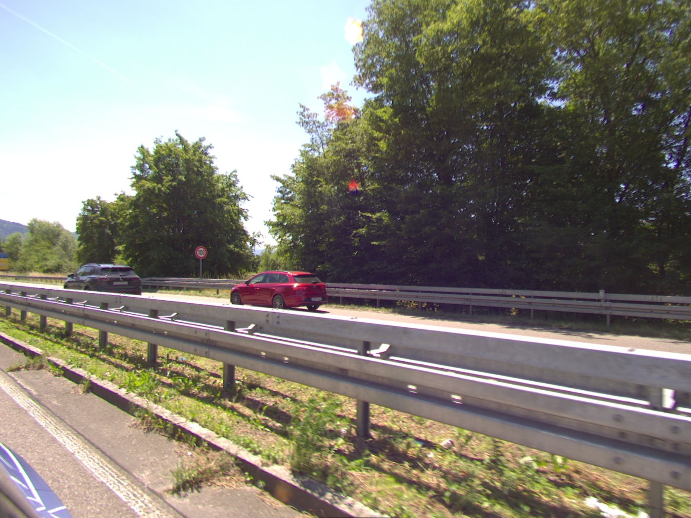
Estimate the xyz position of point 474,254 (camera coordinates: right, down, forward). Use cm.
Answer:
(502, -17, 1647)

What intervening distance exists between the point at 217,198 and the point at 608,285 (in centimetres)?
2940

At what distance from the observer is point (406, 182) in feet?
59.3

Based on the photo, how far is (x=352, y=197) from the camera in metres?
21.9

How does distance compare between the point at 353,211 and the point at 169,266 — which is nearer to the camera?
the point at 353,211

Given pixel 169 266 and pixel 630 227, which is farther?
pixel 169 266

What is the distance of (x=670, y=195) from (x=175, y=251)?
38.4m

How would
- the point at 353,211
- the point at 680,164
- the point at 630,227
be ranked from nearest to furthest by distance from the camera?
the point at 630,227
the point at 680,164
the point at 353,211

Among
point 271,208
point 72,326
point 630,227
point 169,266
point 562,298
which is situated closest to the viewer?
point 72,326

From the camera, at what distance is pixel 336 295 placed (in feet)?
43.0

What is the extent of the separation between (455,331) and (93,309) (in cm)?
822

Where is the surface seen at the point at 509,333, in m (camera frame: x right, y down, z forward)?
(4.23, 1.85, 10.94)

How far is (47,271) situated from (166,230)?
155 feet

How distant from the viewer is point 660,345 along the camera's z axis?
28.8 feet

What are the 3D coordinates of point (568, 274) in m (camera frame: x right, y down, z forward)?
(7.22, 0.49, 13.67)

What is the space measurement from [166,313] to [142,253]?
19621mm

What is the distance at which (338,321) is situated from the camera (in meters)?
13.7

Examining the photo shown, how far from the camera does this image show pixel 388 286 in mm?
18534

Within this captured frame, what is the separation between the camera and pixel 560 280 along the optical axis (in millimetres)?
14081

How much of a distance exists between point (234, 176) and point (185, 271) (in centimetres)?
1126

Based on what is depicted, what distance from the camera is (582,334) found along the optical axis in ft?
35.1

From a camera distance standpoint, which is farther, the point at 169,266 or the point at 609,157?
the point at 169,266

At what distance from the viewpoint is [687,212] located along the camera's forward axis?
40.4 feet
